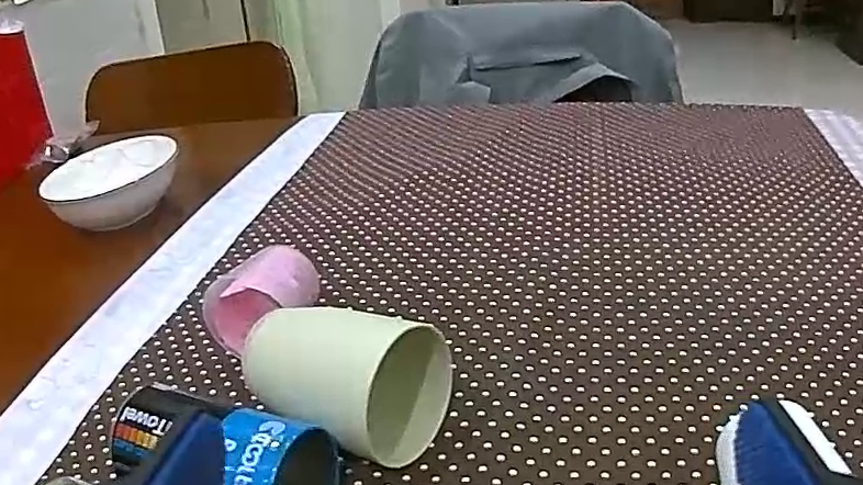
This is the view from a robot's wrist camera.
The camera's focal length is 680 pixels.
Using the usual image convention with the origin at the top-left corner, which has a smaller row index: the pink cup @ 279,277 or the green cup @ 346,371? the pink cup
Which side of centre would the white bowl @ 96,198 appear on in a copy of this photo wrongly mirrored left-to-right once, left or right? right
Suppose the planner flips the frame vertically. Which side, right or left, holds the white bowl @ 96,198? left
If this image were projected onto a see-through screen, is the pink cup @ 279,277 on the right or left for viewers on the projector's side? left
